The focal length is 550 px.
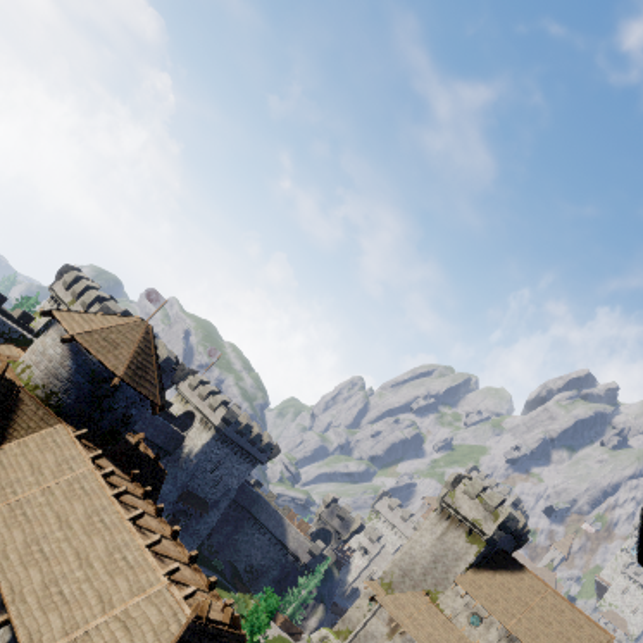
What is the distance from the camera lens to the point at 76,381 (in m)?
21.7

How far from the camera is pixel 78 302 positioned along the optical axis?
5057 centimetres

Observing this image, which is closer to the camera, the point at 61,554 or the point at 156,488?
the point at 61,554

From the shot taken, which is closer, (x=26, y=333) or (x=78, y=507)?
(x=78, y=507)

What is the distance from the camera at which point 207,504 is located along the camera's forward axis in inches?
2564

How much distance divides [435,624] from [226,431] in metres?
30.3

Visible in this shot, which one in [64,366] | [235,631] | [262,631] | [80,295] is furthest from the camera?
[80,295]

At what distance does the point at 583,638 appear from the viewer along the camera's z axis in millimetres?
43547

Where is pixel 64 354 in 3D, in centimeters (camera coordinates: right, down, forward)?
(-1029, 147, 2194)

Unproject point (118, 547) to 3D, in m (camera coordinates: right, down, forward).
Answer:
(-6.26, 7.00, 16.03)

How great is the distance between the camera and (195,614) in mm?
14300

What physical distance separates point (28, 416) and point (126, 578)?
28.9 ft

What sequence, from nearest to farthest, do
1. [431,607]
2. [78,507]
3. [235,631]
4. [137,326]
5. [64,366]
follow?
[235,631]
[78,507]
[64,366]
[137,326]
[431,607]

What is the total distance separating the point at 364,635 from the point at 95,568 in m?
38.8

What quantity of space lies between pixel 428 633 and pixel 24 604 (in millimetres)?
39760

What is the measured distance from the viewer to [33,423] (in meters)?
20.7

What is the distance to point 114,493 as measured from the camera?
18076mm

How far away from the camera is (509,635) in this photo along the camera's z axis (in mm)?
43921

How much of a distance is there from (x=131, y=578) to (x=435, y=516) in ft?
142

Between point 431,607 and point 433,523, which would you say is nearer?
point 431,607

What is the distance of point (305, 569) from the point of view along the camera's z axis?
230 feet

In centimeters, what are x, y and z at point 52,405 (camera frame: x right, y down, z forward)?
(-1067, 349, 2144)

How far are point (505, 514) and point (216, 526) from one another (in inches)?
1535
